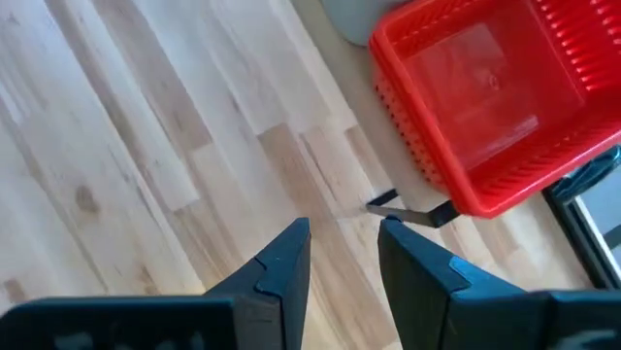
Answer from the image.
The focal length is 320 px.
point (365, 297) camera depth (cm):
37
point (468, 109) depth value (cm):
23
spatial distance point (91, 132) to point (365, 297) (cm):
36
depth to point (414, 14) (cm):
17
